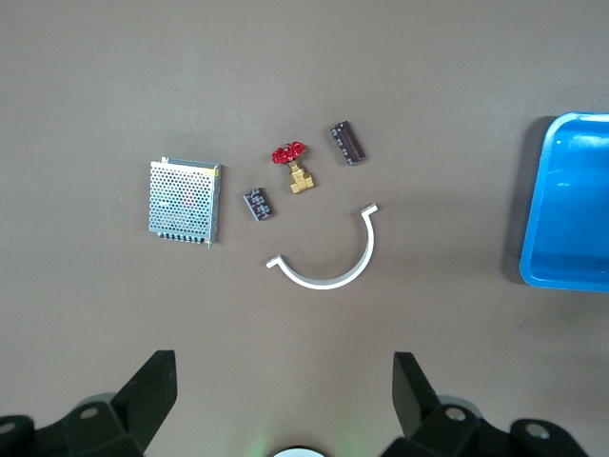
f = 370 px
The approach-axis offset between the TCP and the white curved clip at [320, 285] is 17.1 inches.
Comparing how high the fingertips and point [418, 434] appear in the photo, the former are higher.
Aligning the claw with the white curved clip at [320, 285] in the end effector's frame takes 1.2 inches right and 2.4 inches down.
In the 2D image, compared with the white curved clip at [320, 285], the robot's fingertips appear lower.
